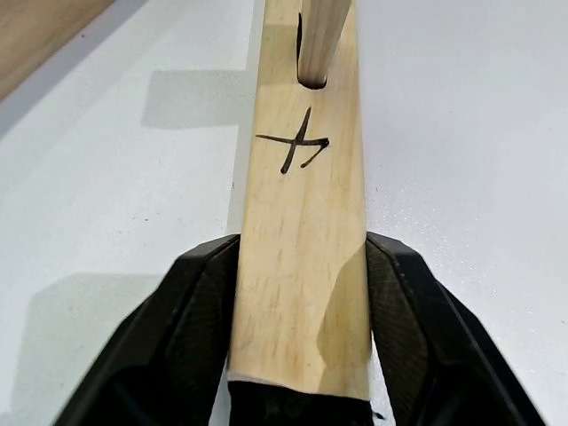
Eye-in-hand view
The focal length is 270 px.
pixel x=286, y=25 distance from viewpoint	118 mm.
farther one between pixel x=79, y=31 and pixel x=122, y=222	Pixel x=79, y=31.
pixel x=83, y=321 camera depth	101 mm.
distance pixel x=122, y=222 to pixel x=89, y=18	122 mm.
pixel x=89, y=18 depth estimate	144 mm.
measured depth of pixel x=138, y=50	141 mm.
